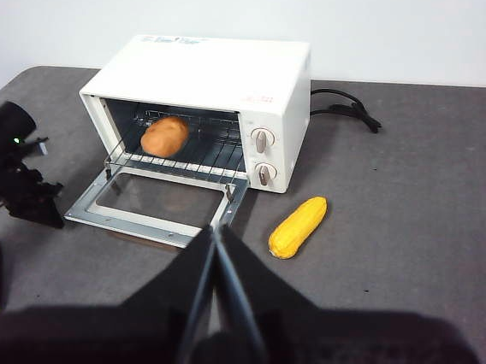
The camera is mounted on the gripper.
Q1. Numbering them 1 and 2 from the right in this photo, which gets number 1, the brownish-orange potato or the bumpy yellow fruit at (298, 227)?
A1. the bumpy yellow fruit

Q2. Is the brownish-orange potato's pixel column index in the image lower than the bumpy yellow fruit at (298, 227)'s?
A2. yes

